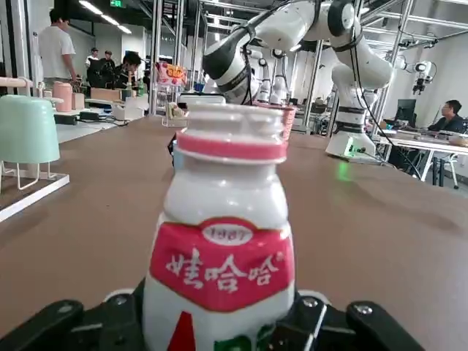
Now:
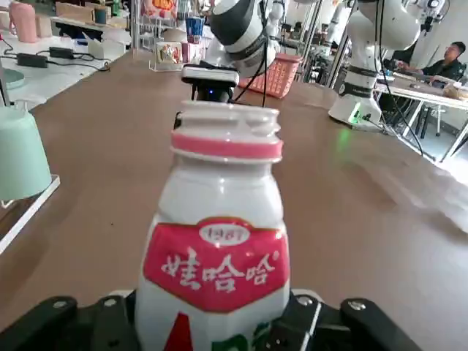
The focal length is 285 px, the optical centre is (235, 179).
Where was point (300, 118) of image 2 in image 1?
[297, 154]
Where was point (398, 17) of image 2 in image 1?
[371, 60]
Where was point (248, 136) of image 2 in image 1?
moved
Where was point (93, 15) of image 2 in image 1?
[120, 95]
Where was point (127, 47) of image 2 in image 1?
[145, 112]
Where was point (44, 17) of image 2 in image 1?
[79, 94]
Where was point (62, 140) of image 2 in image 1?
[77, 160]
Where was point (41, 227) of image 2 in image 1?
[47, 204]
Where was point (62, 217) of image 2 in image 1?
[66, 199]
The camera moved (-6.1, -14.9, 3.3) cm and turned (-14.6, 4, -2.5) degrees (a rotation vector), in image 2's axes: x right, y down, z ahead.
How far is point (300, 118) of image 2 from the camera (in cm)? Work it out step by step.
Match in image 1: (297, 154)
Lens distortion: small
With the camera's turn undone = (297, 154) rotated by (14.6, -4, 2.5) degrees = (282, 81)
Shift in y = 81 - 118 = -37 px
Pixels from centre = 81 - 179 = -98 px
Depth = (focal length * move down - pixels from centre * move ahead) / shift = (285 * (-14.9) - (-98) * 3.3) / (-37) = (-4246.5 - (-323.4)) / (-37) = -3923.1 / (-37) = 106.0 cm
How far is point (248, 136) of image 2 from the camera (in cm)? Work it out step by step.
Match in image 1: it moved, so can't triangulate
Depth ~ 8.8 cm
